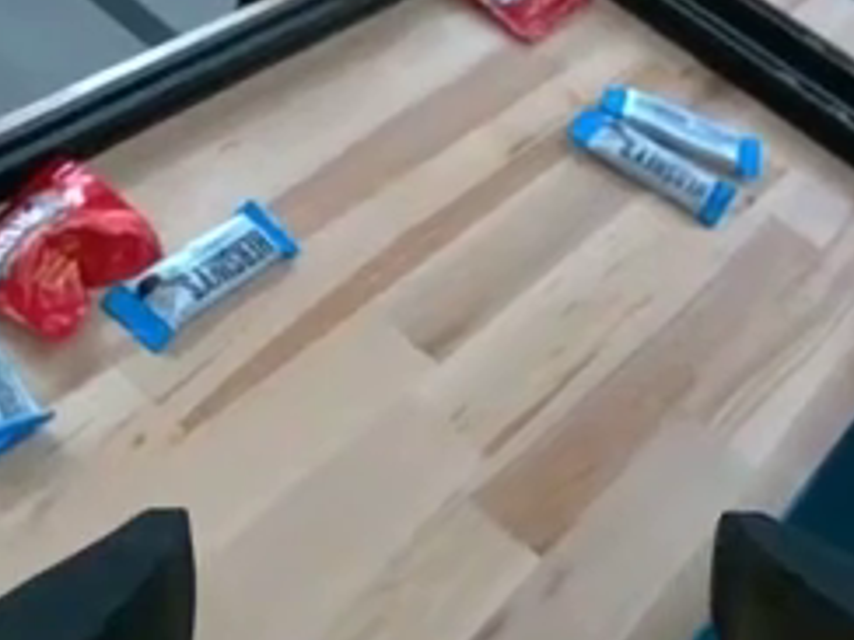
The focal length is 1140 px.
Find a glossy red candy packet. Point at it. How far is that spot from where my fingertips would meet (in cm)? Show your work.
Where the fingertips would meet: pixel (469, 572), depth: about 11.0 cm
Glossy red candy packet: pixel (64, 243), depth: about 47.2 cm
Ahead = object depth - fingertip depth = 47.2 - 11.0 = 36.2 cm
Right of the fingertips: about -13.5 cm
Down from the fingertips: about -7.4 cm
Straight-line distance = sqrt(ahead^2 + right^2 + down^2) = sqrt(36.2^2 + (-13.5)^2 + (-7.4)^2) = 39.3 cm
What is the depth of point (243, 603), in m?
0.418
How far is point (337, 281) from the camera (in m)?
0.526
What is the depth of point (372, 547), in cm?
44.6
